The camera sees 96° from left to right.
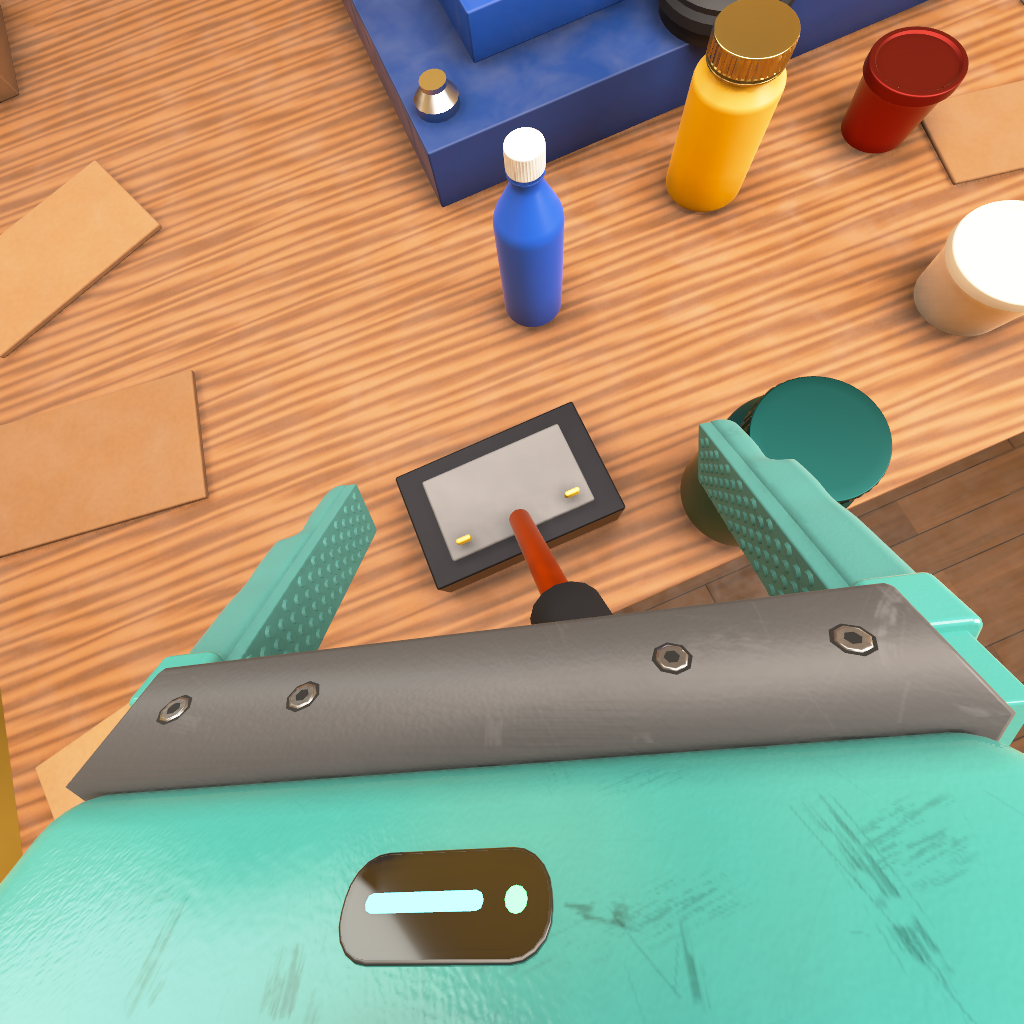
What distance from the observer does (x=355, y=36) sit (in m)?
0.557

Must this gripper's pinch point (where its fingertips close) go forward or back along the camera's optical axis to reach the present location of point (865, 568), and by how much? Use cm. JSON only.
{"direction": "back", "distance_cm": 7.4}

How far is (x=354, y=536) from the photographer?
148 mm

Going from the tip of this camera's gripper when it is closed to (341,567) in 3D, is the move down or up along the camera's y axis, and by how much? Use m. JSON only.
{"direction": "down", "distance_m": 0.027}

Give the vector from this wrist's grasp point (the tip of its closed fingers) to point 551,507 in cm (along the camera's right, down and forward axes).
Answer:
(2.7, 0.7, 20.4)

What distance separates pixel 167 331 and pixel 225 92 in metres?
0.324

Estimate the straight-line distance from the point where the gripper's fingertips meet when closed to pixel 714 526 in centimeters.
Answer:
25.8

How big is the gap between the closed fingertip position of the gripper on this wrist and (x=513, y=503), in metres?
0.207

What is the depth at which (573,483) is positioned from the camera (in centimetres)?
35.9

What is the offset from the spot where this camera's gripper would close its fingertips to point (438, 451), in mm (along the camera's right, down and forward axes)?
(-73, -46, 278)

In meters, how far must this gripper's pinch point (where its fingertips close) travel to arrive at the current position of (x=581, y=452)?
0.226

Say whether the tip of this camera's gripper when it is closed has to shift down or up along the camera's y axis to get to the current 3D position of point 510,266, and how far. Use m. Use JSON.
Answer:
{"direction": "up", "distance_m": 0.190}

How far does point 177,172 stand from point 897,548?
148.0 centimetres

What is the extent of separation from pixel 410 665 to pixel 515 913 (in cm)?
3.3

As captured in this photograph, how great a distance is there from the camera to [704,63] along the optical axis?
37.0 cm

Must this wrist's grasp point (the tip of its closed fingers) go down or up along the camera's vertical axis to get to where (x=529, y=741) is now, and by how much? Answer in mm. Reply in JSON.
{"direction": "down", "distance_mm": 36}

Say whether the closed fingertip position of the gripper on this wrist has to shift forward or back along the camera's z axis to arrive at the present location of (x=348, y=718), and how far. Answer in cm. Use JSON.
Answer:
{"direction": "back", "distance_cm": 9.2}

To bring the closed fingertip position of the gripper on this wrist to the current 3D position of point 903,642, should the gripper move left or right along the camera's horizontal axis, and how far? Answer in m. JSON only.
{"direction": "right", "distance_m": 0.041}

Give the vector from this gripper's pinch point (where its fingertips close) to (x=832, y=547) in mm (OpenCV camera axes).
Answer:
(54, 17, -69)

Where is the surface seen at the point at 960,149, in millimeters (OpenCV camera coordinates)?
(439, -355, 450)
